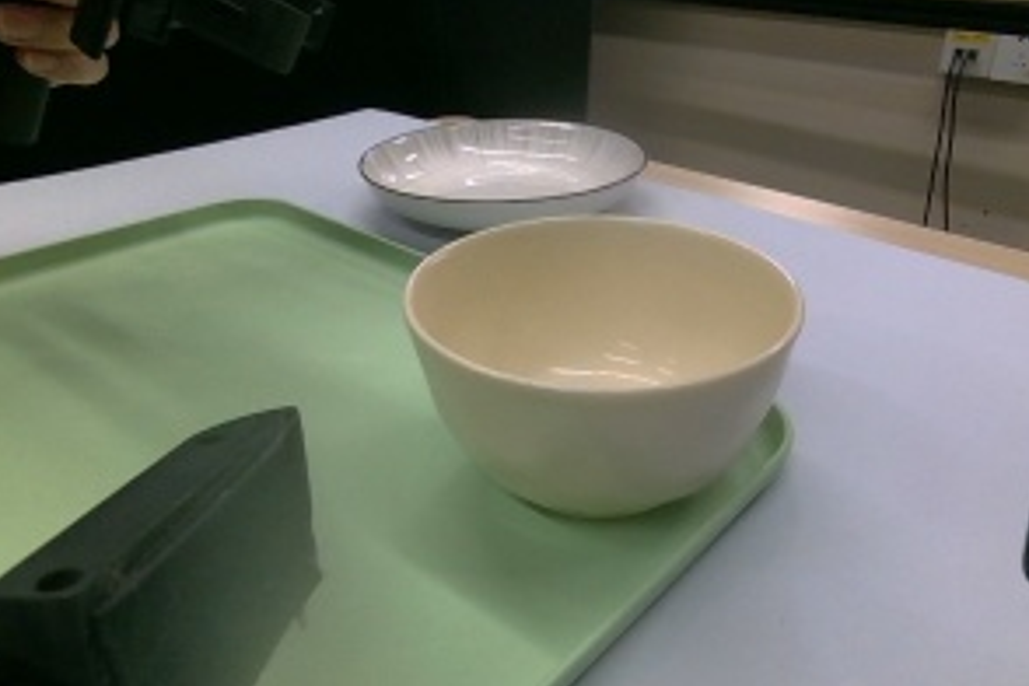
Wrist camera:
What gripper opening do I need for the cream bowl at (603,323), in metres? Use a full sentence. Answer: Width-wise, the cream bowl at (603,323) comes in at 0.101 m.
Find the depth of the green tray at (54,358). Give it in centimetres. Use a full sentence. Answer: From where the picture was taken, the green tray at (54,358) is about 31.6 cm away.
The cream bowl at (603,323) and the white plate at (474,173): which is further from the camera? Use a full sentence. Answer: Of the cream bowl at (603,323) and the white plate at (474,173), the one sitting further away is the white plate.
